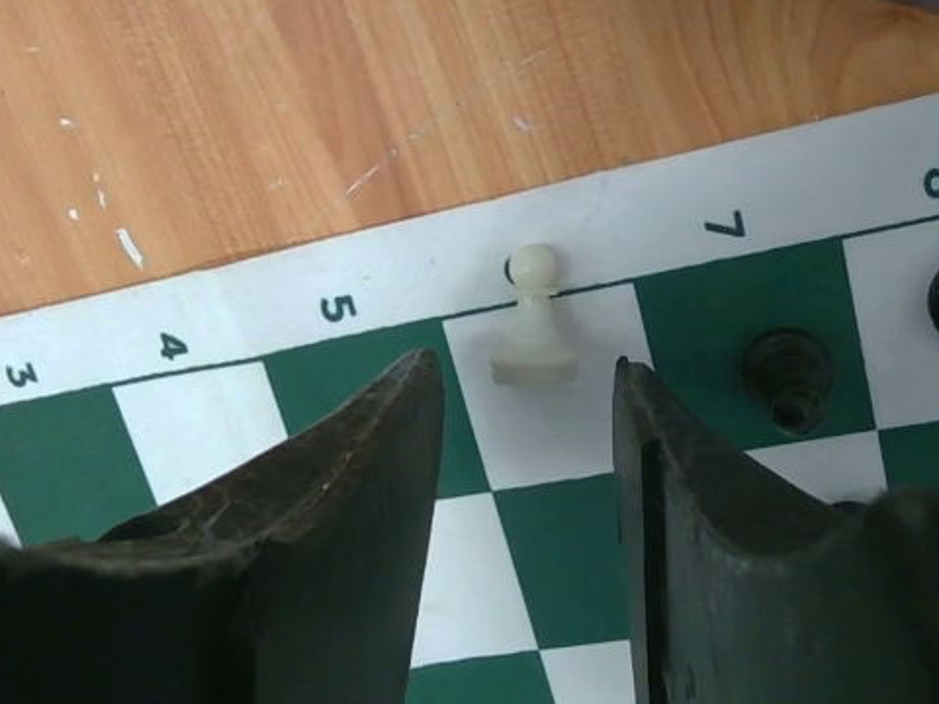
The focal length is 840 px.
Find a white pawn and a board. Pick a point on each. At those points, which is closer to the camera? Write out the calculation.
White pawn: at (533, 360), depth ≈ 15.4 cm
Board: at (73, 409), depth ≈ 17.6 cm
Compare the depths: 15.4 < 17.6
Closer to the camera: white pawn
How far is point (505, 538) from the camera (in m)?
0.17
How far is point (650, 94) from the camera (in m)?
0.14
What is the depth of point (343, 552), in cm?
8.4
